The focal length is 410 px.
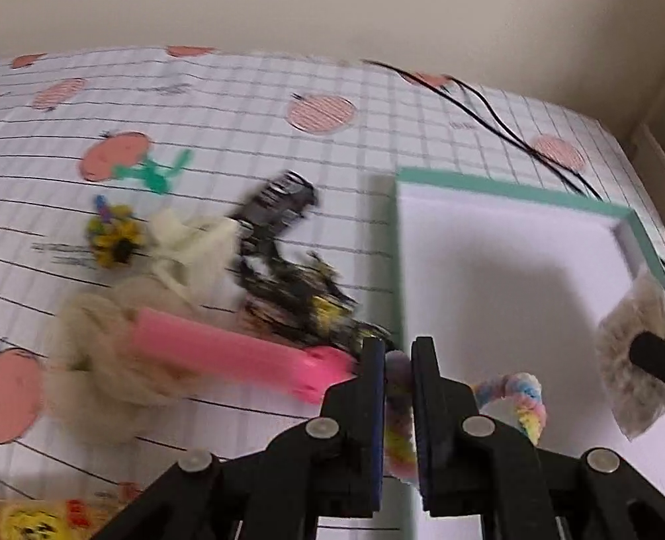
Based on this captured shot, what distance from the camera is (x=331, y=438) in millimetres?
78

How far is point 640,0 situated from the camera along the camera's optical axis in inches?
12.82

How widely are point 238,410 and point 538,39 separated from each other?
1.736ft

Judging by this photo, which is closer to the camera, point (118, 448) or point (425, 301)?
point (118, 448)

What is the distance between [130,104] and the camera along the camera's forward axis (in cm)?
35.8

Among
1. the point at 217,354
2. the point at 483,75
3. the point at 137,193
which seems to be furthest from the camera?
the point at 483,75

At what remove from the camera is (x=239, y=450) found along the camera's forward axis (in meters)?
0.195

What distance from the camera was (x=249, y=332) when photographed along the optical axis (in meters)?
0.235

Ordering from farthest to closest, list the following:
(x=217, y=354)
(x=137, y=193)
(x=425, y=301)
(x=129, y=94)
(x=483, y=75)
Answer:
(x=483, y=75)
(x=129, y=94)
(x=137, y=193)
(x=425, y=301)
(x=217, y=354)

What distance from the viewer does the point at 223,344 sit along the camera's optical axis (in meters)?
0.185

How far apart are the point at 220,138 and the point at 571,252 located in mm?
316

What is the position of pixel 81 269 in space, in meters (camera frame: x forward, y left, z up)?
(0.246, 0.177, -0.002)

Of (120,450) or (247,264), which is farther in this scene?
(247,264)

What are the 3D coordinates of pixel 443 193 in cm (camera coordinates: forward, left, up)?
(30.1, -8.5, 5.9)

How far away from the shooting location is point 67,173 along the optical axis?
29.7cm

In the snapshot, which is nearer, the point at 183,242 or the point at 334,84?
the point at 183,242

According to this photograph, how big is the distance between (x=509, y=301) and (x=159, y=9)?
538 millimetres

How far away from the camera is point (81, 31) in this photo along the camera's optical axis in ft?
1.439

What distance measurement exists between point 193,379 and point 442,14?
472mm

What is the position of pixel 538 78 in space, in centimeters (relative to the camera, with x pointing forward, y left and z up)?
(45.8, -27.6, 26.3)

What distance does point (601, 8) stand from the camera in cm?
35.5

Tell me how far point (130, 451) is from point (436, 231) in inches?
9.80
